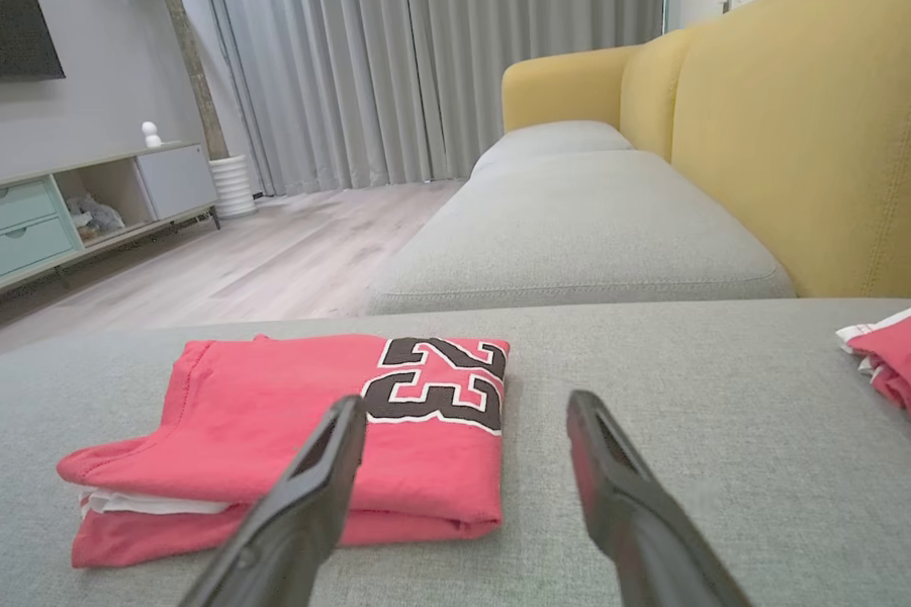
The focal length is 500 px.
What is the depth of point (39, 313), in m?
1.919
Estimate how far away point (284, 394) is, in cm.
27.9
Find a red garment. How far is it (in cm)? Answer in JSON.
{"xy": [254, 387], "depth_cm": 28.8}
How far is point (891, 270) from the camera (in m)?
0.500
